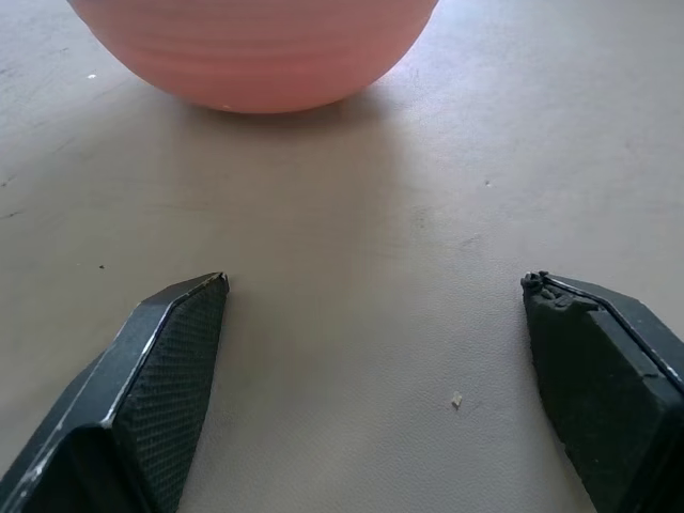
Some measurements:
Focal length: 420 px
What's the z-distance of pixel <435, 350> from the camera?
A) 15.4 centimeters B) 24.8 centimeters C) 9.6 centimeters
C

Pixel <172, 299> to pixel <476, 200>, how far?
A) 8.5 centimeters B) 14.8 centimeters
A

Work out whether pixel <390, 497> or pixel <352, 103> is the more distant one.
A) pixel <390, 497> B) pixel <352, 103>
B

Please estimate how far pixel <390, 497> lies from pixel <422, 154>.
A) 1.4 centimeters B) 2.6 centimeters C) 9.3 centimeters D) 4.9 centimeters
C

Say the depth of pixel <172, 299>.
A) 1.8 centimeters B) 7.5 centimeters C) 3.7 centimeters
B

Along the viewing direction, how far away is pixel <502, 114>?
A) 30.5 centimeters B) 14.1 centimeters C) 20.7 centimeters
B

